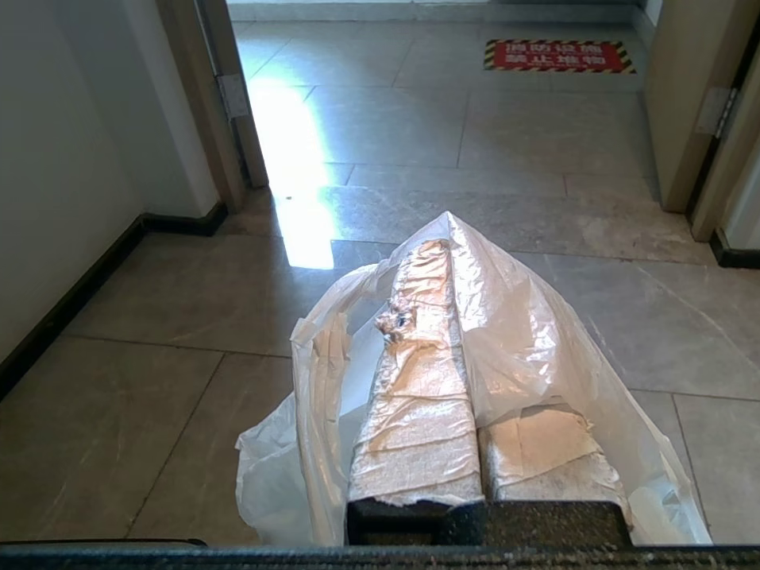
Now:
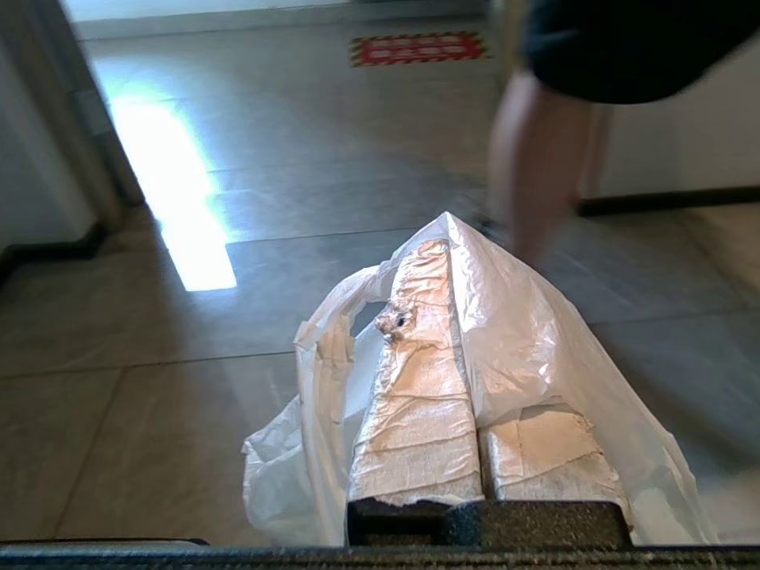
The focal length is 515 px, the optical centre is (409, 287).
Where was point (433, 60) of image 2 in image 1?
[570, 69]
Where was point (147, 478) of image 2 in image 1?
[230, 472]
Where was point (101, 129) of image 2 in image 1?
[238, 113]
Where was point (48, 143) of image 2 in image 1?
[190, 123]
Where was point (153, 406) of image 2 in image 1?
[246, 397]
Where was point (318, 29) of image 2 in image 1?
[455, 27]
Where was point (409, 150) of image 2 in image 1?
[534, 166]
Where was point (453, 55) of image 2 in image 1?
[593, 66]
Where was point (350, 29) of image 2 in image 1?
[488, 30]
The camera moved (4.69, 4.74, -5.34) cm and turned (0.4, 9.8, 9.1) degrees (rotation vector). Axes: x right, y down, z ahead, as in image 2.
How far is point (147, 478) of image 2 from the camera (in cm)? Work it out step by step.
Same point in image 1: (230, 472)
Lens distortion: small
Corrected for the turn = (230, 472) rotated by (-0.4, -9.8, -9.1) degrees = (159, 525)
Shift in y = 525 - 478 = 47 px
Pixels from centre = 525 - 287 = 238 px
Depth = (focal length × move down - pixels from centre × move ahead) / shift = (515 × 4.74 - 238 × (-5.34)) / 47 = (2441.1 - (-1270.92)) / 47 = 3712.02 / 47 = 79.0 cm
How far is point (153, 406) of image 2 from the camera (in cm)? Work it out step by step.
Same point in image 1: (246, 397)
Lens distortion: small
Corrected for the turn = (246, 397) rotated by (-0.4, -9.8, -9.1) degrees = (164, 442)
Shift in y = 442 - 406 = 36 px
Pixels from centre = 442 - 287 = 155 px
Depth = (focal length × move down - pixels from centre × move ahead) / shift = (515 × 4.74 - 155 × (-5.34)) / 36 = (2441.1 - (-827.7)) / 36 = 3268.8 / 36 = 90.8 cm
